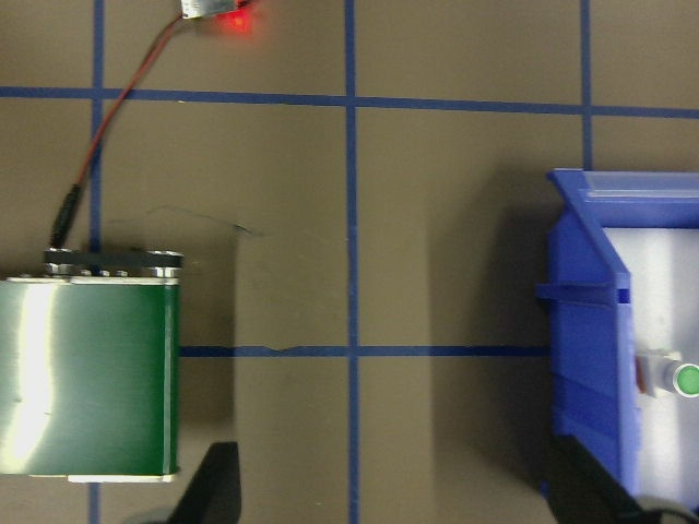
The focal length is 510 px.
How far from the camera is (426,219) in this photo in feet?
1.596

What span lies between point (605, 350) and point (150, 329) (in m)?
0.358

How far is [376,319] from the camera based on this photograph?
18.90 inches

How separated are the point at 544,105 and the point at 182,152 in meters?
0.353

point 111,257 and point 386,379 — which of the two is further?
point 386,379

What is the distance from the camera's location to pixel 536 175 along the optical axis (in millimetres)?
496

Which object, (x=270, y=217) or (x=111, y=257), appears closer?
(x=111, y=257)

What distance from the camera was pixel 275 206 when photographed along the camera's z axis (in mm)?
477

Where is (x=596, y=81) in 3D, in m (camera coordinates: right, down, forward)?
(0.243, -0.180, 0.504)

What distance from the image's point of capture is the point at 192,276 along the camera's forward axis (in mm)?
469

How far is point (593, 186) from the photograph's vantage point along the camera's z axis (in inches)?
16.64

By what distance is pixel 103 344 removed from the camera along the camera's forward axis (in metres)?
0.398

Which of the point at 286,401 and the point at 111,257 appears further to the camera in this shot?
the point at 286,401

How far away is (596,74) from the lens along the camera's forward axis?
0.504 m

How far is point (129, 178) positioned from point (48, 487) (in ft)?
0.950

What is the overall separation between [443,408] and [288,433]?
0.486 ft

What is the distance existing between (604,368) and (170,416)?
344 mm

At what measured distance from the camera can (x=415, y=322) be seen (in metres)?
0.483

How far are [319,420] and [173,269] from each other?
0.195 m

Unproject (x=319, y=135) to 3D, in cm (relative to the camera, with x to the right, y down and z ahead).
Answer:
(-3.3, -12.0, 48.1)

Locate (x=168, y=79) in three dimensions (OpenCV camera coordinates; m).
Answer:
(-0.174, -0.171, 0.473)
